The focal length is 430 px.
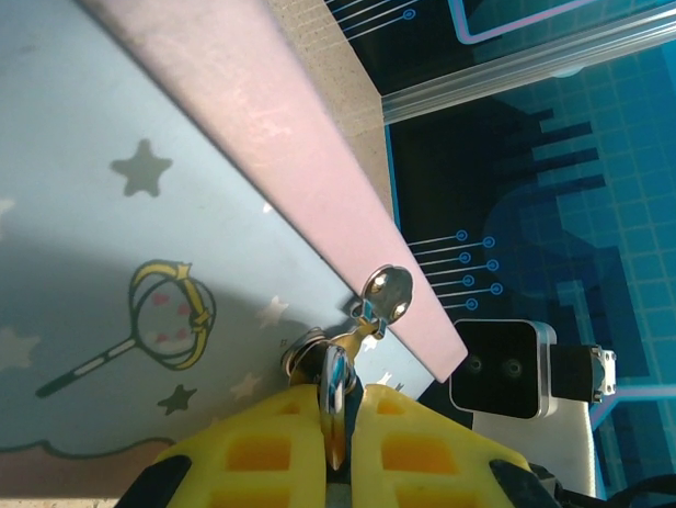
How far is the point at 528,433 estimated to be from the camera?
18.5 centimetres

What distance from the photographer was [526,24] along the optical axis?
62.1cm

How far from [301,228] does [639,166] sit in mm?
693

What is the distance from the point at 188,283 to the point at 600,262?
658 millimetres

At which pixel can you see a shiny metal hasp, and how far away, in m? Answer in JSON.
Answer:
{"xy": [387, 292], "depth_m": 0.095}

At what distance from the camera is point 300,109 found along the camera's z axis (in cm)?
6.1

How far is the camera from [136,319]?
0.058 metres

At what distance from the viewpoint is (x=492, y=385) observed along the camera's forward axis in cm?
19.0

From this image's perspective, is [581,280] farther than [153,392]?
Yes

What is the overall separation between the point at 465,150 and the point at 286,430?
70.6cm

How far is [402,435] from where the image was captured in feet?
0.232

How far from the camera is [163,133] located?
5.2 cm

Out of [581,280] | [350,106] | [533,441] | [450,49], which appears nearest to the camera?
[533,441]

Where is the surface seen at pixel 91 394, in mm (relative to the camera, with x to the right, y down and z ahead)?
(-34, 19, 58)

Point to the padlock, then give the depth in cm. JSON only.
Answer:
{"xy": [335, 371], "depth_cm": 7.8}

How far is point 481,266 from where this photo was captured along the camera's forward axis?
0.658 m

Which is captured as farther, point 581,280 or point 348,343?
point 581,280

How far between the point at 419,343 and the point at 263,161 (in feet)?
0.269

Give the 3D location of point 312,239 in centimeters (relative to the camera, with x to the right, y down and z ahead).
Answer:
(-0.4, -0.2, 7.4)
